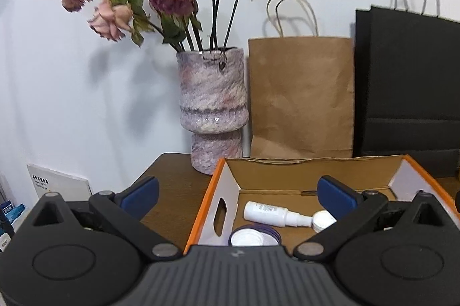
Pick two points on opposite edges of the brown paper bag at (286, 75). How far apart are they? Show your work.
Physical size ≈ 20.5 cm
Opposite edges: (249, 76), (353, 74)
Size in pixels = √((353 − 249)² + (76 − 74)²) = 104 px
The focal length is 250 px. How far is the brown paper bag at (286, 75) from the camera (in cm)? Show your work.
Distance from the camera = focal length × physical size ÷ size in pixels = 250 × 20.5 ÷ 104 = 49.3 cm
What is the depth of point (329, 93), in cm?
44.5
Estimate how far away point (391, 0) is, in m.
0.424
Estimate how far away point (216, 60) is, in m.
0.407
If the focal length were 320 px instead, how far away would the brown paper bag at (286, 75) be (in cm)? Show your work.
Distance from the camera = focal length × physical size ÷ size in pixels = 320 × 20.5 ÷ 104 = 63.1 cm
